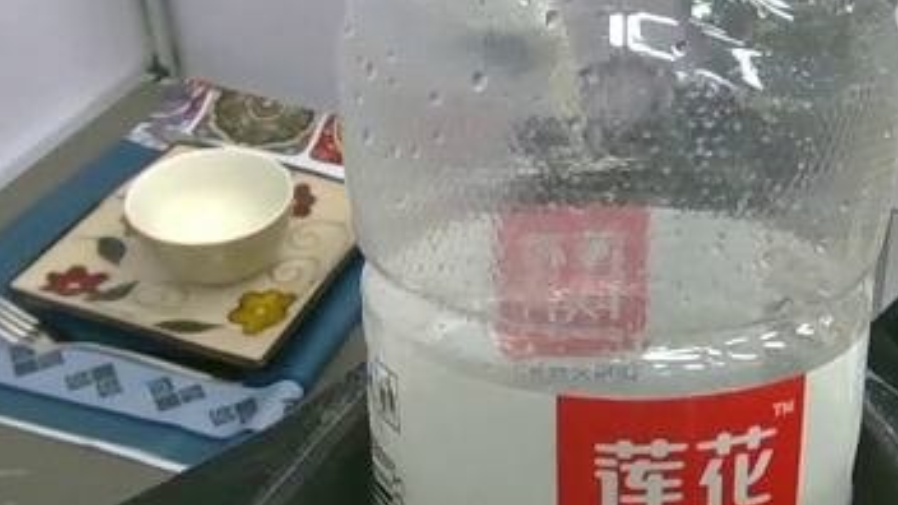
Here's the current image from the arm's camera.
Q: For this image, determine the depth of the labelled bottle at pixel (626, 49).
A: 80 mm.
Q: What's the left-right separation from the fingertips to the labelled bottle at pixel (626, 49)?
A: Right: 1 mm.
